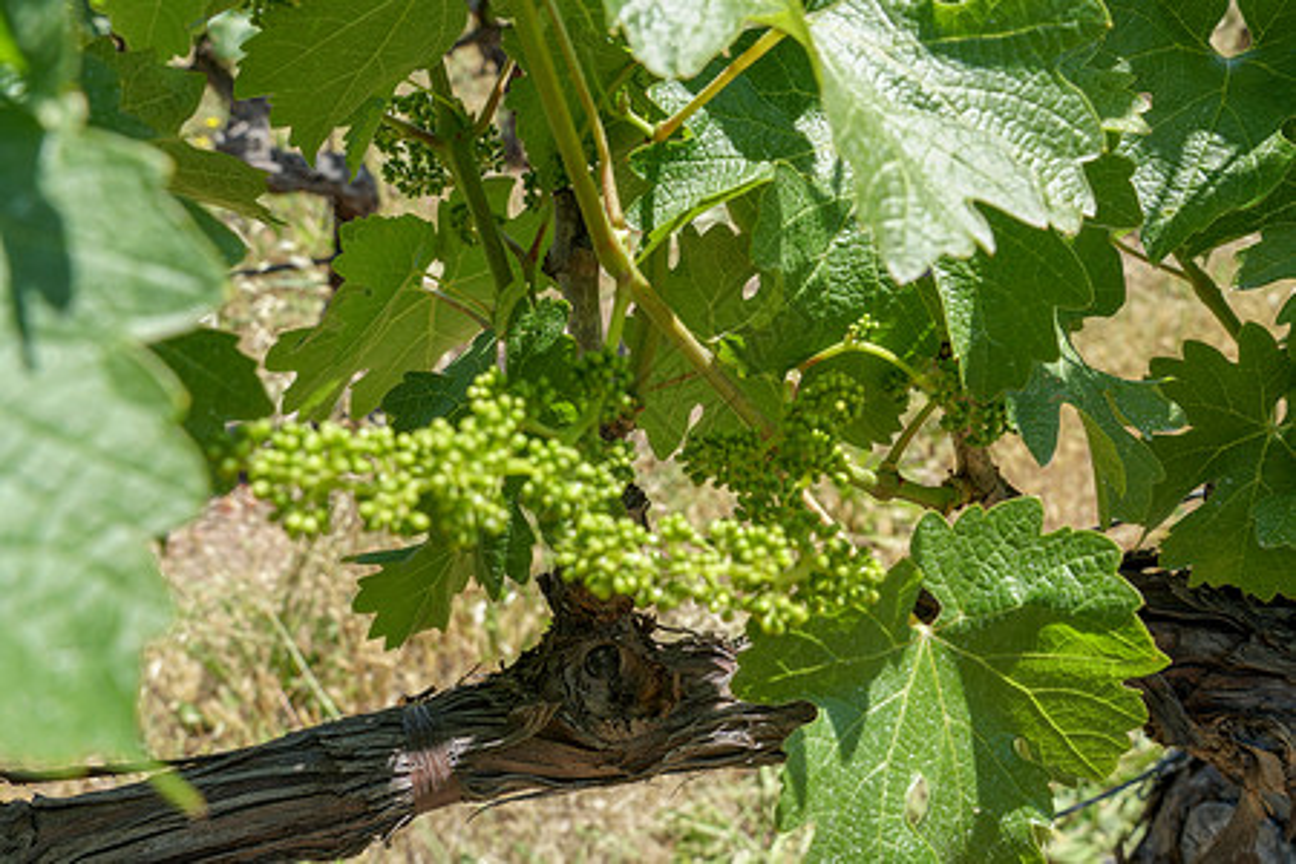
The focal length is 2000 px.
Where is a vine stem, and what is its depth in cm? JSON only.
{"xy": [468, 177], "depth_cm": 66.9}
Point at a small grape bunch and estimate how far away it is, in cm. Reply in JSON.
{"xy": [419, 154], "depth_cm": 69.1}
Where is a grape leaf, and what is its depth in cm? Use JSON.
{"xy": [830, 295], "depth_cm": 58.6}
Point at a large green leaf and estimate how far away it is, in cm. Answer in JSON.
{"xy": [709, 324], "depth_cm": 68.3}
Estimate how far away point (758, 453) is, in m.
0.557
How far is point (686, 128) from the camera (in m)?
0.567
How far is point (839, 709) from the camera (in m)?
0.604
